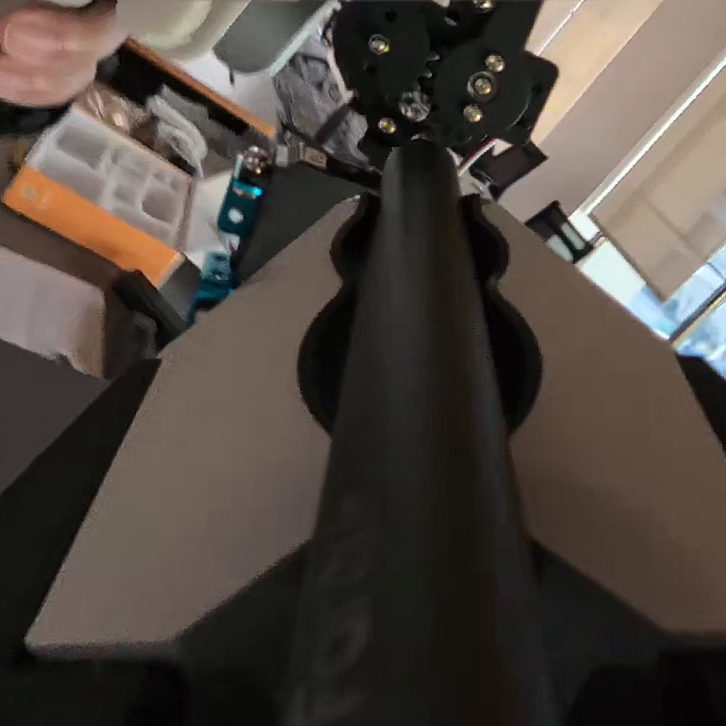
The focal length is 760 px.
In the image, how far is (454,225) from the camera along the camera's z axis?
0.113 m

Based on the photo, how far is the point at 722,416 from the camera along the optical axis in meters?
0.083

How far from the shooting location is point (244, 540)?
0.076m

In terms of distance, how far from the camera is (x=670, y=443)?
81 millimetres

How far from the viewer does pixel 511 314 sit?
0.100 meters
